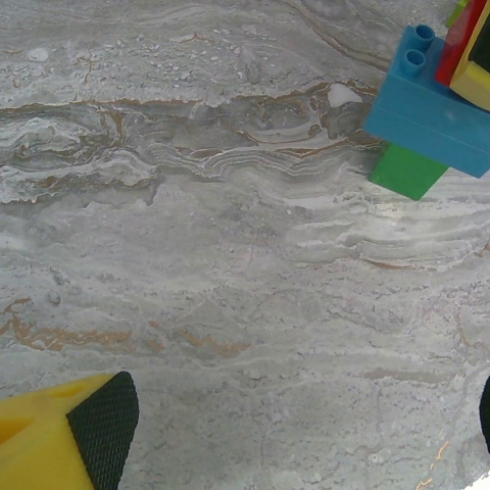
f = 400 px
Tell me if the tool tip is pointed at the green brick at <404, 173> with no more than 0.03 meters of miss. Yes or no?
no
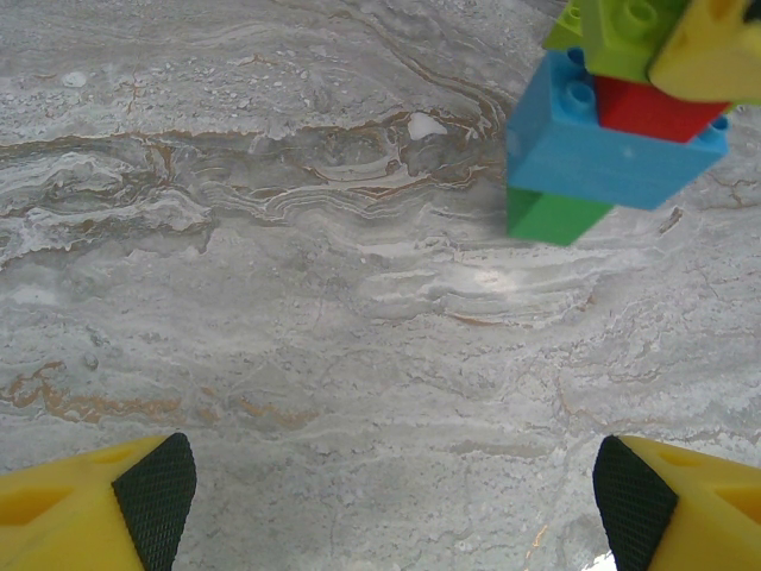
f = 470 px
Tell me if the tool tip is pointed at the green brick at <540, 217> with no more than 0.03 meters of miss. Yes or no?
no
